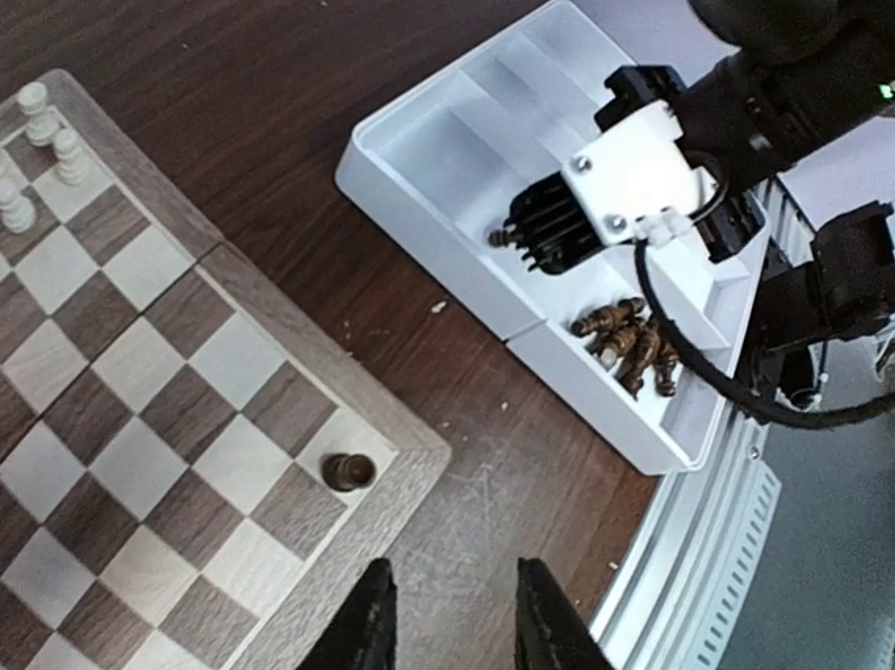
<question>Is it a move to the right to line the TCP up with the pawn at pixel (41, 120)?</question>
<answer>no</answer>
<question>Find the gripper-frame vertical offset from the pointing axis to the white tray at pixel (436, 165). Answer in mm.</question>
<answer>up by 36 mm</answer>
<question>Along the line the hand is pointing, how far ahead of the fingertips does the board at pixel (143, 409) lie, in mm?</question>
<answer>86 mm</answer>
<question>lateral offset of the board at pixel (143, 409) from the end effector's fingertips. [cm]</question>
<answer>left by 12.4 cm</answer>
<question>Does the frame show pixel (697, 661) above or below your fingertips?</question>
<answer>below</answer>
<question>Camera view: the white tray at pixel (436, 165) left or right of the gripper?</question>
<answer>left</answer>
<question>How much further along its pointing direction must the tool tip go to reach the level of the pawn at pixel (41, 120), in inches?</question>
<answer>5.4 in</answer>
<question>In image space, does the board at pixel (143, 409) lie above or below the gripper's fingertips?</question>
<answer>above</answer>
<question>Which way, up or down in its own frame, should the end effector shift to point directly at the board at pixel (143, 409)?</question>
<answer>down</answer>
